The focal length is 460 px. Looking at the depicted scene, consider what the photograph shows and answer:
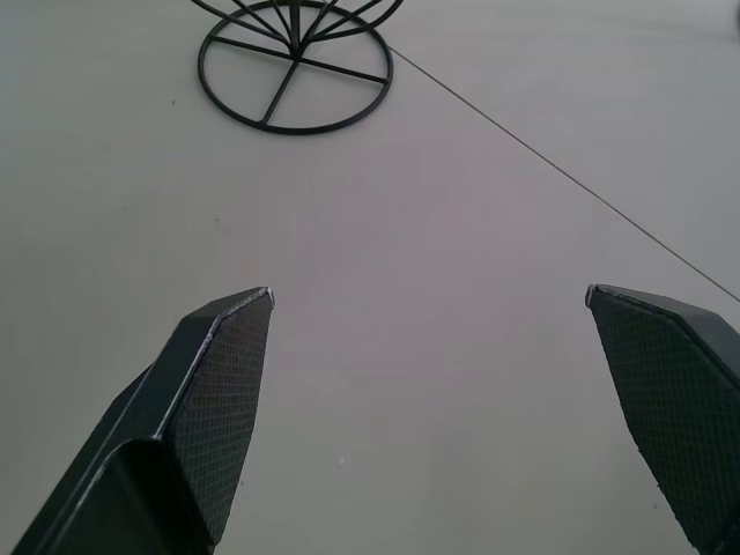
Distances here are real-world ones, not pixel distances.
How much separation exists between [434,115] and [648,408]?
259 mm

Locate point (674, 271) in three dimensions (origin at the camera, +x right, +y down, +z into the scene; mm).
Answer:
(178, -3, 260)

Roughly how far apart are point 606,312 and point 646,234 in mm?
216

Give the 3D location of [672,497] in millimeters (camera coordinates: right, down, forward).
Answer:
(49, 35, 72)

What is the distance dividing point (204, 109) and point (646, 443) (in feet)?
0.930

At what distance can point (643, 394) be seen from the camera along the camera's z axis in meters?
0.080

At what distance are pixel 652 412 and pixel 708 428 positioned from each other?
13 mm

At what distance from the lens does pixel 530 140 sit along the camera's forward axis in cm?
30.1

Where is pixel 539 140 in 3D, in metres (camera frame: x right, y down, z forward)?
(0.116, -0.091, 0.302)

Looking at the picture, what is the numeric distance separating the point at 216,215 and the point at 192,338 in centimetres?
18.6

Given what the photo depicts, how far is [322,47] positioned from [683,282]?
274mm

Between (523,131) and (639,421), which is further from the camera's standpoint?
(523,131)

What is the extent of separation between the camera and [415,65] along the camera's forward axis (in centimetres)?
32.4

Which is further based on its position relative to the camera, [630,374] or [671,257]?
[671,257]

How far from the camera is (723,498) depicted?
0.062 metres

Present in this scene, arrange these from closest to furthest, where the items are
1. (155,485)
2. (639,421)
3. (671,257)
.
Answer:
1. (155,485)
2. (639,421)
3. (671,257)

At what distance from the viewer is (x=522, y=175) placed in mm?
286

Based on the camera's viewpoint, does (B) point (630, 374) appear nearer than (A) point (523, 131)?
Yes

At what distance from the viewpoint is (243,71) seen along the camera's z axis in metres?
0.300

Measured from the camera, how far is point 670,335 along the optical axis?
0.241 feet

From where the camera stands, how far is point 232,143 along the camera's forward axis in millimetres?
272

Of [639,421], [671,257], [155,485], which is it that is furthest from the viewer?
[671,257]

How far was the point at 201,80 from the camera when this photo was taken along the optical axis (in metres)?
0.289
